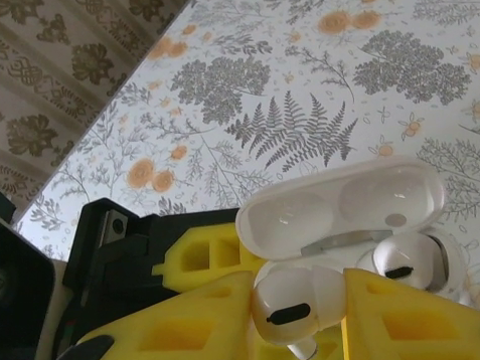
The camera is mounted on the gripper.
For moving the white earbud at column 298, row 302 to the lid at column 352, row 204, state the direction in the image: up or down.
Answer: up
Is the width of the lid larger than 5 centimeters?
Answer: nope
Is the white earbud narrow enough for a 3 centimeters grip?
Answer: yep
